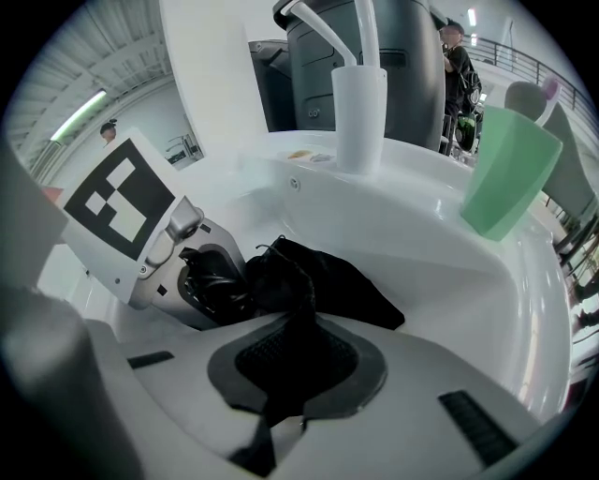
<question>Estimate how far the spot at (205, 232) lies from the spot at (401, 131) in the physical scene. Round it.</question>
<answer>51 centimeters</answer>
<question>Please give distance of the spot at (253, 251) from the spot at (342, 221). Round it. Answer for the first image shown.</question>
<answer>20 centimeters</answer>
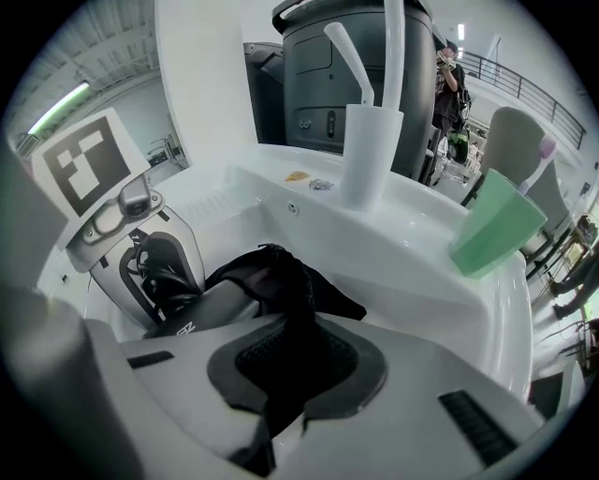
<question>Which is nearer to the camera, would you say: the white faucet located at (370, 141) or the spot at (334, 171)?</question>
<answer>the white faucet located at (370, 141)</answer>
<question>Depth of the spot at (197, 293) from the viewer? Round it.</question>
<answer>13 centimeters</answer>
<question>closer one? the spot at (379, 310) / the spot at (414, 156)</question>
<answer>the spot at (379, 310)</answer>
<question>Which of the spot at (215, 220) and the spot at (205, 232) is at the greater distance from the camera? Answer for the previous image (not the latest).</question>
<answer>the spot at (215, 220)</answer>
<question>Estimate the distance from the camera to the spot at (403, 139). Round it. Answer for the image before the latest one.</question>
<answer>30 centimeters</answer>
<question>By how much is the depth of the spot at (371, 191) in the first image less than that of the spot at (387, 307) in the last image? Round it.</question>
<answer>4 centimeters</answer>
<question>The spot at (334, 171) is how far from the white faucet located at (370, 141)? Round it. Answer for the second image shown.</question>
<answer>13 centimeters</answer>
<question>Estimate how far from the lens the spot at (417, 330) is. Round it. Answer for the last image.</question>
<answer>14 centimeters</answer>
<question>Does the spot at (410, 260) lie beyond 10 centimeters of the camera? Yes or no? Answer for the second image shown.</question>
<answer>yes</answer>
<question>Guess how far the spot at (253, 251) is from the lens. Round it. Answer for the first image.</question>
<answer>29 centimeters</answer>
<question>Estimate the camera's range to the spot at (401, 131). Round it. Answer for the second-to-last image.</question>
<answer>29 centimeters</answer>
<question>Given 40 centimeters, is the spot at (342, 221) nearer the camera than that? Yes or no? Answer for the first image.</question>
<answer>yes</answer>
